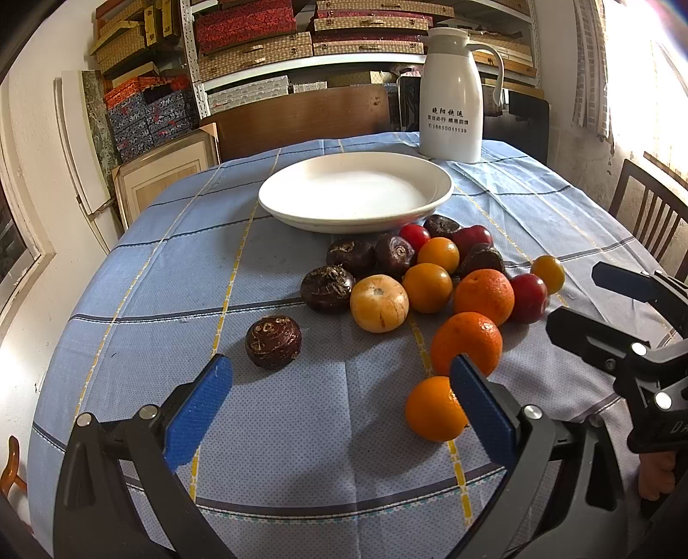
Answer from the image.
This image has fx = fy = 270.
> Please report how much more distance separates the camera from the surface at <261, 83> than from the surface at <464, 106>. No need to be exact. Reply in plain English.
I'd say 56cm.
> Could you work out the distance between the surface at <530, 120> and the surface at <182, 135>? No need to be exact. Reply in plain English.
Around 201cm.
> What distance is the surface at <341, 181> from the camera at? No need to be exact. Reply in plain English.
The depth is 40cm.
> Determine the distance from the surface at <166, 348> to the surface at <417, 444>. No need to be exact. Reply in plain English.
Approximately 22cm.
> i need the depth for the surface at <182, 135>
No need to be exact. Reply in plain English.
Somewhere near 100cm.
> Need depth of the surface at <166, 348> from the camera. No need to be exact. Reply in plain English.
Roughly 20cm from the viewpoint.
